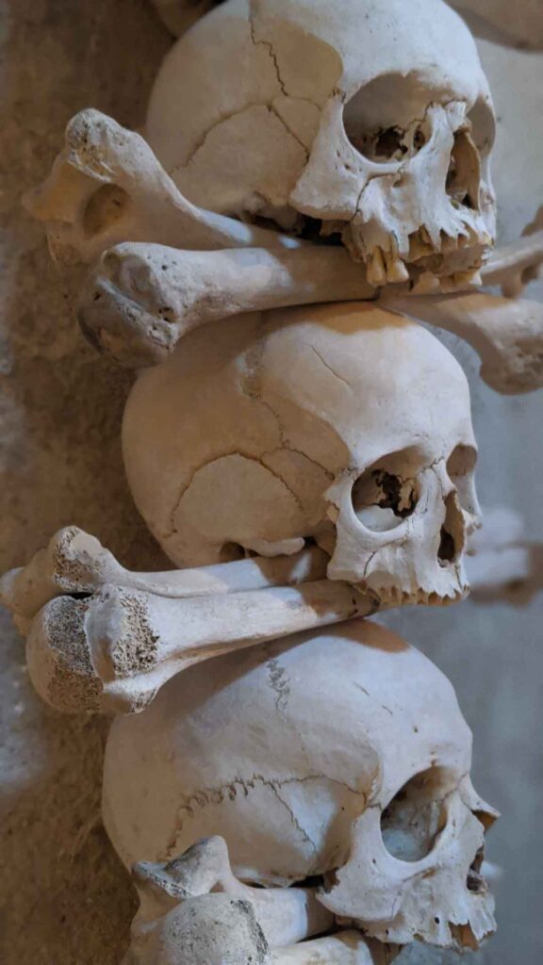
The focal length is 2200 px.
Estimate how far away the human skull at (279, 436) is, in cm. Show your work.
Endpoints: (123, 453), (477, 453)
True span ~ 15.8 cm
Span in pixels = 477 - 123 = 354 px
Distance from the camera = focal length * true span / span in pixels = 2200 * 15.8 / 354 = 98.2 cm
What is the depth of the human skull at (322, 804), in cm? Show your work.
Endpoints: (100, 809), (492, 809)
True span ~ 17.2 cm
Span in pixels = 492 - 100 = 392 px
Distance from the camera = focal length * true span / span in pixels = 2200 * 17.2 / 392 = 96.5 cm
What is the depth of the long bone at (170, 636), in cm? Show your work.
Endpoints: (34, 617), (373, 610)
True span ~ 13.8 cm
Span in pixels = sqrt((373 - 34)**2 + (617 - 610)**2) = 339 px
Distance from the camera = focal length * true span / span in pixels = 2200 * 13.8 / 339 = 89.6 cm
